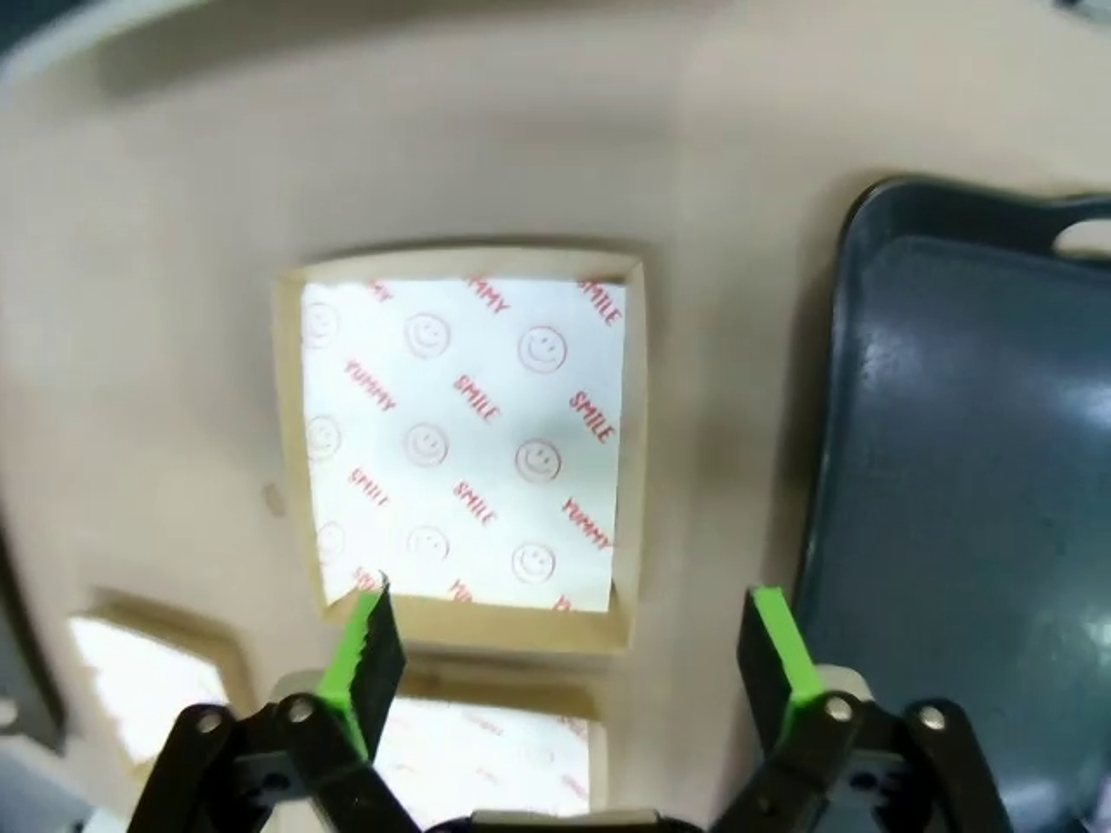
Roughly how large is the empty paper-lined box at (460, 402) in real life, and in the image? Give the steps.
True span ≈ 15.8 cm
Edge pixels: (454, 651), (464, 245)
Span in the image = √((464 − 454)² + (651 − 245)²) = 406 px
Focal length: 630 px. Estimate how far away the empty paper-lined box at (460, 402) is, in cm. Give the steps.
Depth = focal length × true span ÷ span in the image = 630 × 15.8 ÷ 406 = 24.5 cm
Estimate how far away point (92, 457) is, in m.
0.281
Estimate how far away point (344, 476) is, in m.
0.255
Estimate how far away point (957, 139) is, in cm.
18.9
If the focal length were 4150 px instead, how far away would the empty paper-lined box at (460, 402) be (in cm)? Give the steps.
Depth = focal length × true span ÷ span in the image = 4150 × 15.8 ÷ 406 = 161.5 cm
